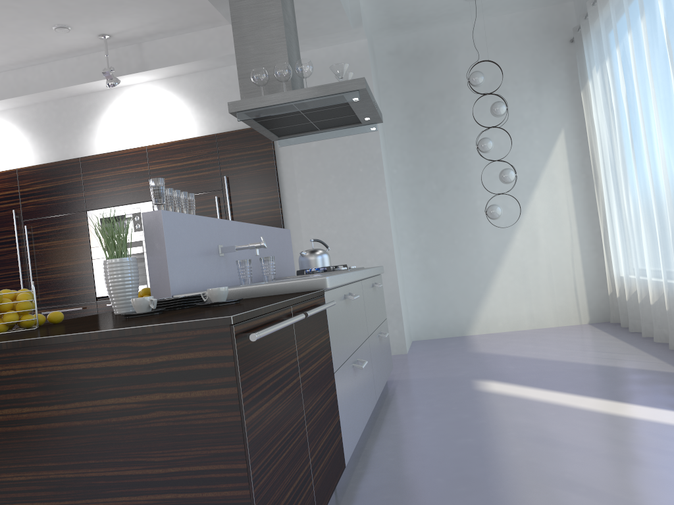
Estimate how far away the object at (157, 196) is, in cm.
274.4
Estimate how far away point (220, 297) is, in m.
2.163
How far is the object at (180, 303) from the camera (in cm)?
237.3
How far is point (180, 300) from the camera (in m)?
2.363
